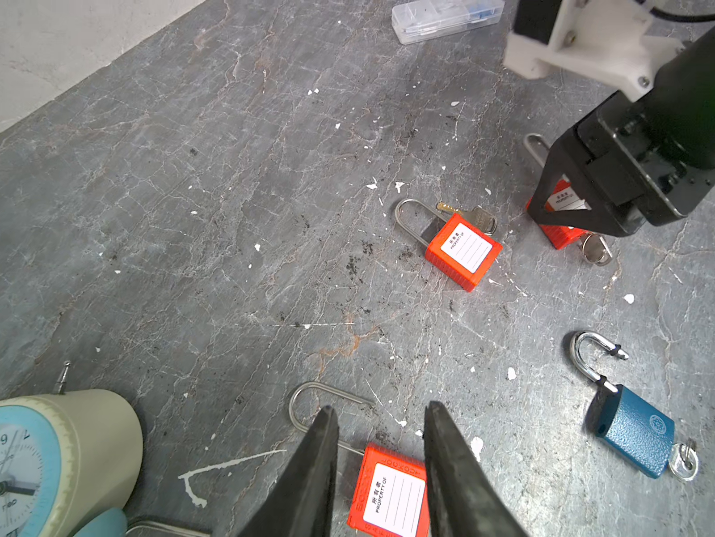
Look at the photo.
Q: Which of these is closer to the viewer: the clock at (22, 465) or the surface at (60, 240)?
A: The clock at (22, 465), it seems.
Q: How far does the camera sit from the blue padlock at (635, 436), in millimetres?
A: About 179 mm.
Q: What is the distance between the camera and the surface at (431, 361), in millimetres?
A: The camera is 218 mm from the surface at (431, 361).
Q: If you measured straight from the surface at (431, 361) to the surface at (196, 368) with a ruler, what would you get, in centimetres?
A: Somewhere around 17.2 cm.
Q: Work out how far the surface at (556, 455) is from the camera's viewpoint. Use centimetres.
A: The camera is 19.2 cm from the surface at (556, 455).
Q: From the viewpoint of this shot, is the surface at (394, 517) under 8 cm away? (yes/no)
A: no
